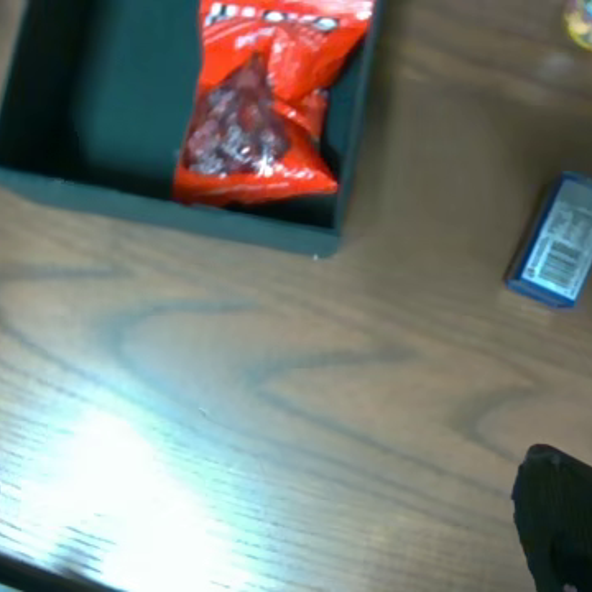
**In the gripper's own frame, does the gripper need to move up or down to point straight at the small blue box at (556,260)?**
To aim directly at the small blue box at (556,260), the end effector must shift, in its own frame, down.

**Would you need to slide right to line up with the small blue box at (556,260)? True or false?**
True.

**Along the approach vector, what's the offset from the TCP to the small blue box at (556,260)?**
The forward distance from the fingertips along the gripper's axis to the small blue box at (556,260) is 0.232 meters.

